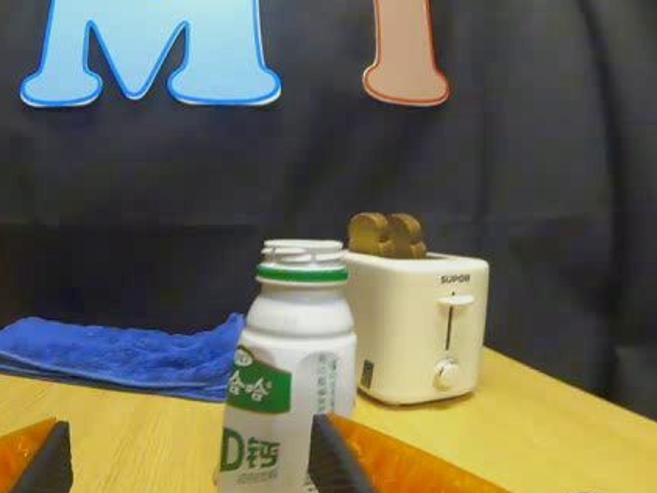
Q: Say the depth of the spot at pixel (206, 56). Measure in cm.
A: roughly 62.1 cm
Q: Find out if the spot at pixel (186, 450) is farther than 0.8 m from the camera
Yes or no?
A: no
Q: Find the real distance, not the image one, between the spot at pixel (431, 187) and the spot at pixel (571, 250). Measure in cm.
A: roughly 25.0 cm
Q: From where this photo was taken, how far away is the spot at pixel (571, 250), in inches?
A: roughly 27.5 in
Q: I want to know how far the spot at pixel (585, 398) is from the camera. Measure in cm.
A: roughly 48.9 cm
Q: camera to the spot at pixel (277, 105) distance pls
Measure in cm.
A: roughly 65.3 cm
